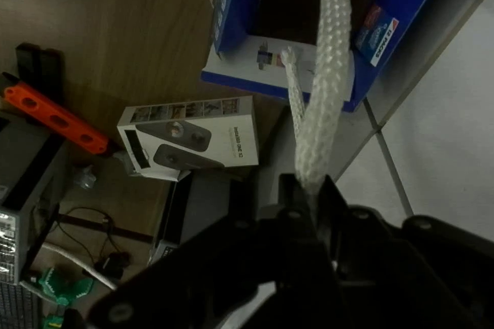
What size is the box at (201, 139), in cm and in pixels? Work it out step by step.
True size ≈ 23.0 cm
Edges: (126, 146), (256, 134)
Size in the image = √((256 − 126)² + (146 − 134)²) = 131 px
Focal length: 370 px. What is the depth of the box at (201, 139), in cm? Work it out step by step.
Distance from the camera = focal length × true size ÷ size in the image = 370 × 23.0 ÷ 131 = 65.0 cm
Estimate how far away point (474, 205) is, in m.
0.252
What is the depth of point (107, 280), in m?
0.969
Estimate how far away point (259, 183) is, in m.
0.749
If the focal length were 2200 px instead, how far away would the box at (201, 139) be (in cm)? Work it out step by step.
Distance from the camera = focal length × true size ÷ size in the image = 2200 × 23.0 ÷ 131 = 386.3 cm
